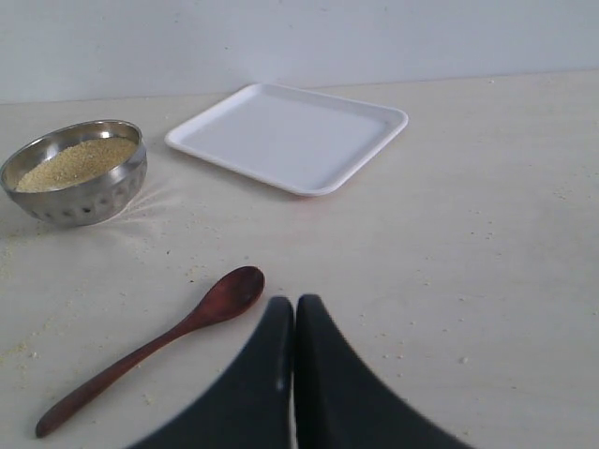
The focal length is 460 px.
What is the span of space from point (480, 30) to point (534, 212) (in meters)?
0.292

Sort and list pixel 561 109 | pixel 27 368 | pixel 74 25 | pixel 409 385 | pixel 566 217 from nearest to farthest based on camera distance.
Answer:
pixel 409 385, pixel 27 368, pixel 566 217, pixel 561 109, pixel 74 25

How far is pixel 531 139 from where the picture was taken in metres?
0.490

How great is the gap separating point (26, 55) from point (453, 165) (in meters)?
0.645

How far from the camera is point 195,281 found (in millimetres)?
390

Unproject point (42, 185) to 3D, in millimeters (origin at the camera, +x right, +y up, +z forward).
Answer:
(-255, 39, 460)

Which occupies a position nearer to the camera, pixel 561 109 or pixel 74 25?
pixel 561 109

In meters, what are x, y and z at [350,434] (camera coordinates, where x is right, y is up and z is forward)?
(0.007, -0.028, 0.064)

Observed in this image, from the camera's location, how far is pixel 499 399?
282 mm

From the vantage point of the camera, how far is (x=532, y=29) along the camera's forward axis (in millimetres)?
566

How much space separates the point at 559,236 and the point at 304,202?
221 millimetres

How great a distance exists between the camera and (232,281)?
373 millimetres

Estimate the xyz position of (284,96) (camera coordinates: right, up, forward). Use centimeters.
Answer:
(-2.1, 18.2, 64.9)

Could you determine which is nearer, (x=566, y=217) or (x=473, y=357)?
(x=473, y=357)

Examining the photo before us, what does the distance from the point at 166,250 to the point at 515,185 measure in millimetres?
329

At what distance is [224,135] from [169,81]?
183 mm

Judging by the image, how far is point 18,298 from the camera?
403mm

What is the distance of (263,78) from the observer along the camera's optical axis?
669 mm

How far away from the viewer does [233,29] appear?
2.053 ft

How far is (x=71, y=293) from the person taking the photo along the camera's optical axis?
398mm

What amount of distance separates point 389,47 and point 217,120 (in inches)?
9.81

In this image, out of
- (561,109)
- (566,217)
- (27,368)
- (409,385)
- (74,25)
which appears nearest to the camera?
(409,385)

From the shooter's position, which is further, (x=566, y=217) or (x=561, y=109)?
(x=561, y=109)
